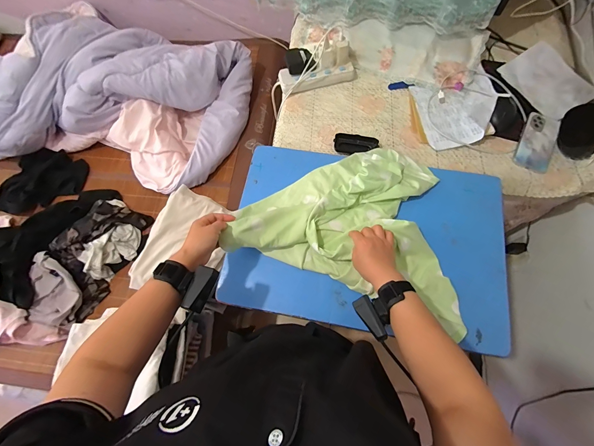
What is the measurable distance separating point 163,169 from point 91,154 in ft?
1.351

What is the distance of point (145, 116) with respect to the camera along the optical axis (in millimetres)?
998

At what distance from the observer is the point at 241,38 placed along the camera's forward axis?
1.315 meters

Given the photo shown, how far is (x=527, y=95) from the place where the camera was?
2.492 ft

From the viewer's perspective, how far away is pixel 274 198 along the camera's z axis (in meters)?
0.652

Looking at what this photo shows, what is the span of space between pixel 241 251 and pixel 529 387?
0.960 meters

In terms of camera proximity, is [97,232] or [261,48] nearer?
[97,232]

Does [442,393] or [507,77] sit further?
[507,77]

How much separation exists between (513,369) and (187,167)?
1.326 m

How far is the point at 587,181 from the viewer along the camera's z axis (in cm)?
64.9

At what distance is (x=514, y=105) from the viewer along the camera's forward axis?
28.23 inches

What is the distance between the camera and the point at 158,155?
40.79 inches

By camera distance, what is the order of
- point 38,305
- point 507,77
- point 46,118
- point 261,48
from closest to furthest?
1. point 507,77
2. point 38,305
3. point 46,118
4. point 261,48

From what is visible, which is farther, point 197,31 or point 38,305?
point 197,31

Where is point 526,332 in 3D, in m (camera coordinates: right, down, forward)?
(0.744, 0.356, 0.890)

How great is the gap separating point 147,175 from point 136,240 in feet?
0.843

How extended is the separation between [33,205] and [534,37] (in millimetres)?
1875

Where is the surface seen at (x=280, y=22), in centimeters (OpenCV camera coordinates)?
(-7.7, -93.4, 128.0)

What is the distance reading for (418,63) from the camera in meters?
0.777

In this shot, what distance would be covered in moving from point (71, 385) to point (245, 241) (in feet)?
1.060

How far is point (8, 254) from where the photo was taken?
908mm

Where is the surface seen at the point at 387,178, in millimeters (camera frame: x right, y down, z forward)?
(205, -99, 618)

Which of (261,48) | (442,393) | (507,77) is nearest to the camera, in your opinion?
(442,393)
